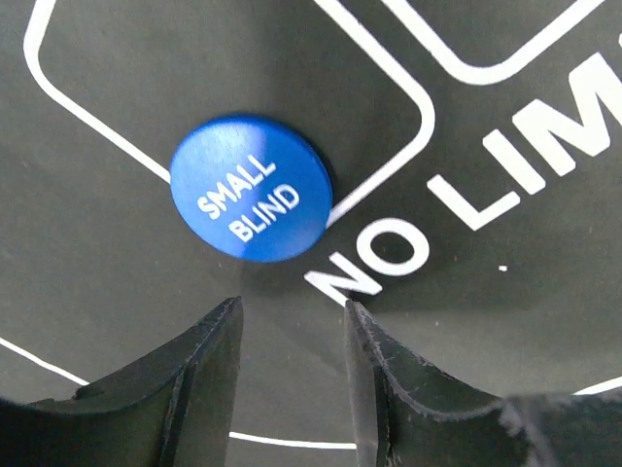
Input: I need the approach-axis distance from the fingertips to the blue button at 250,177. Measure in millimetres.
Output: About 11 millimetres, forward only.
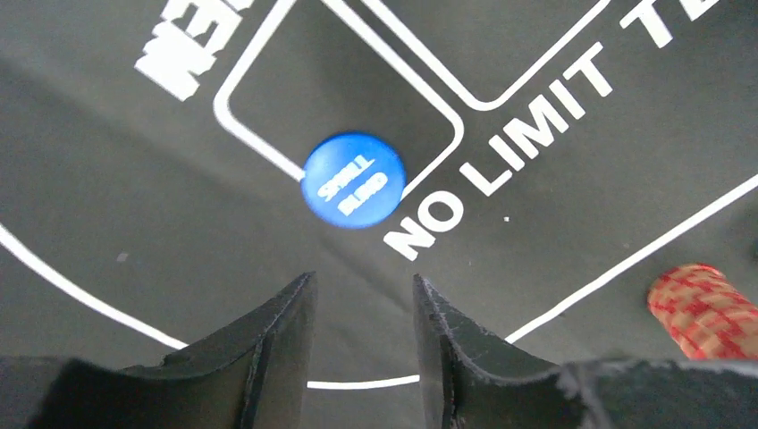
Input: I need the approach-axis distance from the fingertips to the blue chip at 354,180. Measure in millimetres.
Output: About 54 millimetres, forward only.
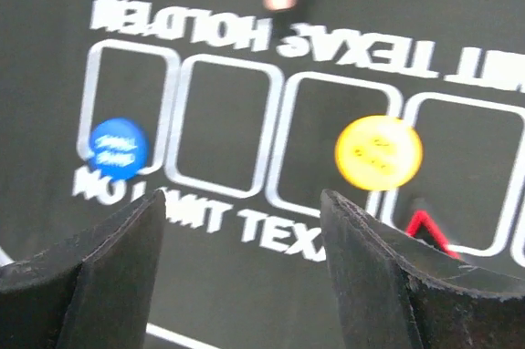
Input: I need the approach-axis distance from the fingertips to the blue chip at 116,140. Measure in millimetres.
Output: About 133 millimetres, forward only.
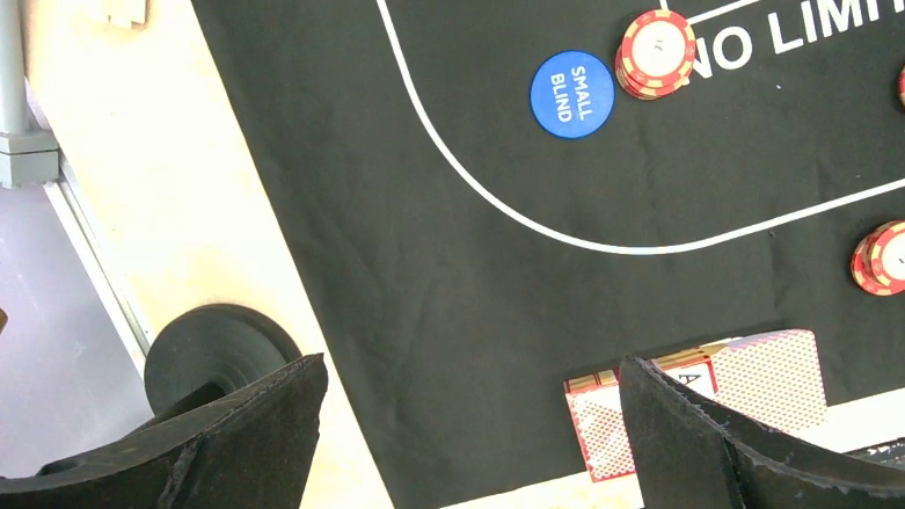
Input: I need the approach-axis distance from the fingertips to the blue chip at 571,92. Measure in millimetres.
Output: About 193 millimetres, forward only.
